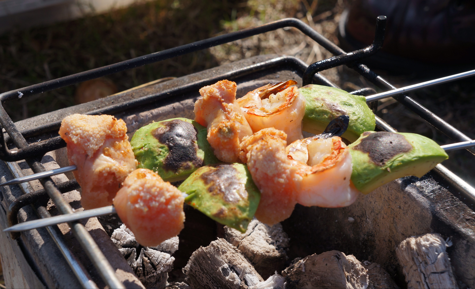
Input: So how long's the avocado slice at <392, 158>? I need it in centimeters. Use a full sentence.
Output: At its longest, the avocado slice at <392, 158> measures roughly 4.1cm.
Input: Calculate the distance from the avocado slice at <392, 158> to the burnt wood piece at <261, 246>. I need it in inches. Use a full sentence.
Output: From the avocado slice at <392, 158> to the burnt wood piece at <261, 246> it is 4.1in.
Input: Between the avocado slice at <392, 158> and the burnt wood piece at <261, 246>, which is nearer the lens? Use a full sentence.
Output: Checking the burnt wood piece at <261, 246> against the avocado slice at <392, 158>, the one with less depth is the avocado slice.
